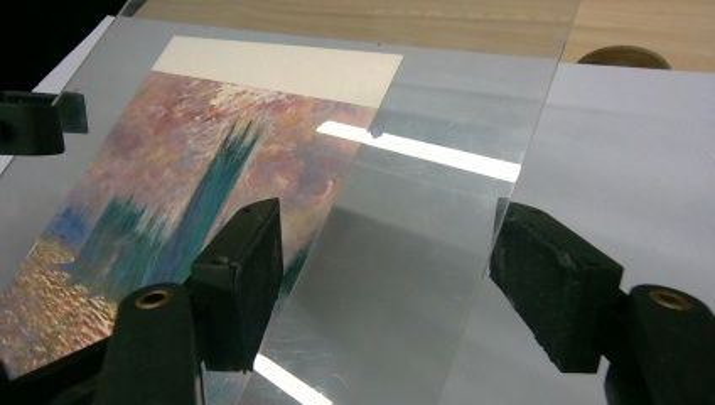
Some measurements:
Prompt: How far from the camera would you say pixel (294, 232) is?
a) 5.3 cm
b) 9.8 cm
c) 2.9 cm
d) 18.0 cm
Response: b)

Prompt: How far into the scene is pixel (714, 262), counting from the camera?
a) 24.3 cm
b) 13.8 cm
Response: b)

Prompt: What's the spatial distance between pixel (41, 85) and pixel (611, 319)?
a) 57.7 cm
b) 39.0 cm
c) 26.3 cm
d) 85.3 cm
Response: a)

Prompt: How far back from the lens is pixel (41, 85)?
a) 42.9 cm
b) 86.5 cm
Response: a)

Prompt: Which one is deeper in the image, pixel (646, 189) or pixel (611, 319)?
a) pixel (611, 319)
b) pixel (646, 189)
Response: b)

Prompt: Figure out whether pixel (223, 292) or pixel (710, 194) is nearer the camera.
a) pixel (710, 194)
b) pixel (223, 292)
Response: b)

